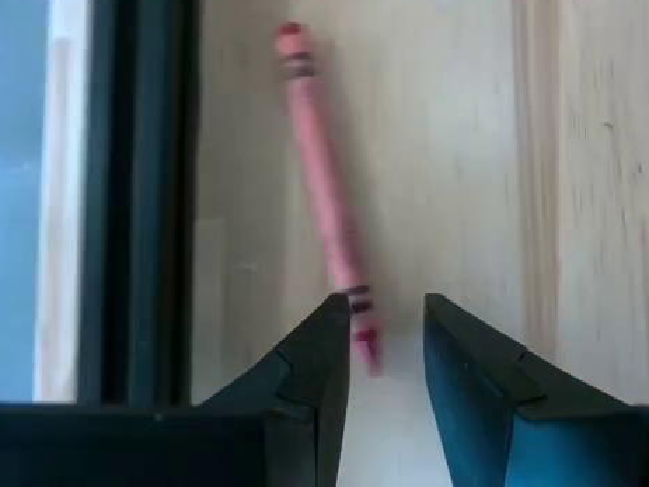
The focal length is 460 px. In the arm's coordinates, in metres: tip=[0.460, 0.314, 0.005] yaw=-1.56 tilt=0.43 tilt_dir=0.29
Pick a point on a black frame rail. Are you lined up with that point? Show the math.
Black frame rail: pixel (147, 192)
Spot straight below the gripper: (391, 315)
Offset right in the picture ≈ -0.053 m
Offset up in the picture ≈ 0.029 m
Picture right, in the arm's axes = (cos(yaw), sin(yaw)) = (cos(-1.56), sin(-1.56)) = (0.011, -1.000)
Picture up, in the arm's axes = (-sin(yaw), cos(yaw)) = (1.000, 0.011)
Move = offset right * picture right + offset up * picture up = -0.053 * (0.011, -1.000) + 0.029 * (1.000, 0.011) = (0.028, 0.053) m
Target = tip + move = (0.460, 0.314) + (0.028, 0.053) = (0.488, 0.367) m
Distance to move = sqrt(0.028^2 + 0.053^2) = 0.060 m
Lined up (within 0.02 m)? 0.060 >= 0.02, so no
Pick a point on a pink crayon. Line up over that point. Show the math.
Pink crayon: pixel (325, 185)
Spot straight below the gripper: (391, 315)
Offset right in the picture ≈ -0.015 m
Offset up in the picture ≈ 0.031 m
Picture right, in the arm's axes = (cos(yaw), sin(yaw)) = (cos(-1.56), sin(-1.56)) = (0.011, -1.000)
Picture up, in the arm's axes = (-sin(yaw), cos(yaw)) = (1.000, 0.011)
Move = offset right * picture right + offset up * picture up = -0.015 * (0.011, -1.000) + 0.031 * (1.000, 0.011) = (0.031, 0.015) m
Target = tip + move = (0.460, 0.314) + (0.031, 0.015) = (0.491, 0.329) m
Distance to move = sqrt(0.031^2 + 0.015^2) = 0.034 m
Lined up already (within 0.02 m)? 0.034 >= 0.02, so no
